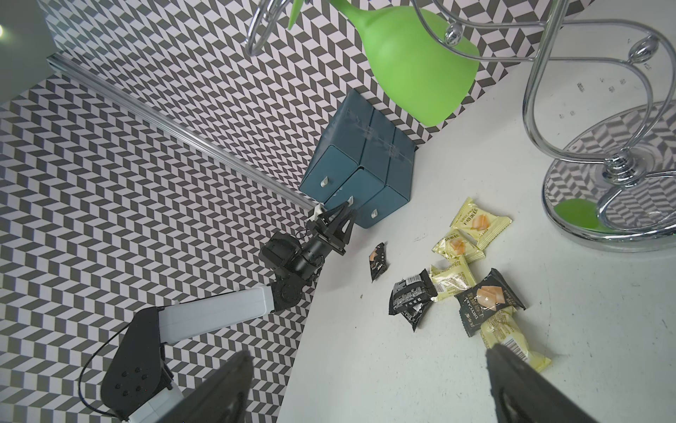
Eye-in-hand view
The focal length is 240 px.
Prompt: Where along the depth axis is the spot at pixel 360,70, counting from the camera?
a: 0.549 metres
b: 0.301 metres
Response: a

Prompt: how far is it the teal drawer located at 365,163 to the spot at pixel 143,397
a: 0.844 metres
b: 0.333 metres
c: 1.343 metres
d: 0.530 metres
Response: d

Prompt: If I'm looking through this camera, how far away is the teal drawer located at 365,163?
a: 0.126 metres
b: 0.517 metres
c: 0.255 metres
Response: b

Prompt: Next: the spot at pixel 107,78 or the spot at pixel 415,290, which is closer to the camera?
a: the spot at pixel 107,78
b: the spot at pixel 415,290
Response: b

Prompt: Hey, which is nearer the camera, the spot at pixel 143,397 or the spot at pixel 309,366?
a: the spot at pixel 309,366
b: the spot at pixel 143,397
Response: b

